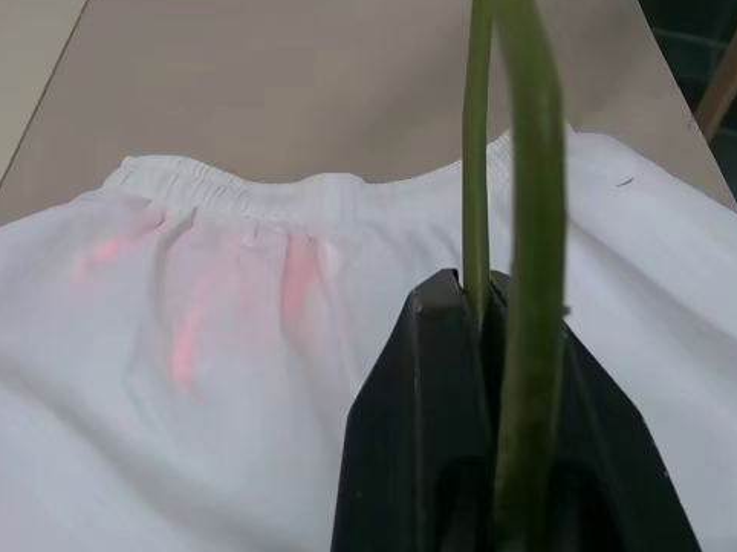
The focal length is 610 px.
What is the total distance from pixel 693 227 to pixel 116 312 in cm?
26.3

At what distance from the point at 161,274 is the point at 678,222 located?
0.789 feet

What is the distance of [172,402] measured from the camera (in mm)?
252

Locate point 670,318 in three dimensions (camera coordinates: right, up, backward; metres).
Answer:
(0.132, -0.019, -0.256)

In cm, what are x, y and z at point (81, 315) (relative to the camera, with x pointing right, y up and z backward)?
(-12.6, -1.7, -27.4)

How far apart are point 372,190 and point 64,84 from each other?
0.228m

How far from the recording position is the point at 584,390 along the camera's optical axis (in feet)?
0.225

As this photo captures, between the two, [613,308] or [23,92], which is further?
[23,92]

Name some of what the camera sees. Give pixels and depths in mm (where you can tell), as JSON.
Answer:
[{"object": "waistband", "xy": [230, 190], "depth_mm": 310}, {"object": "wire", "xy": [534, 121]}]

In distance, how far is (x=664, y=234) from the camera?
0.268 m

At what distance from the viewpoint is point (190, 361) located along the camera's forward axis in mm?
263

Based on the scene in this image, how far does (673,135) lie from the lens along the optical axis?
33.8 centimetres

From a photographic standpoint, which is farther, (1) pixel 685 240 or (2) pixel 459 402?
(1) pixel 685 240

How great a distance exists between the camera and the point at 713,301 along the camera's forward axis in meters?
0.253

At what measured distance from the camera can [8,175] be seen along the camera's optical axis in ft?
1.142

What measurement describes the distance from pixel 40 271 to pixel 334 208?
0.137 m

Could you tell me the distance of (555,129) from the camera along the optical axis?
64 mm
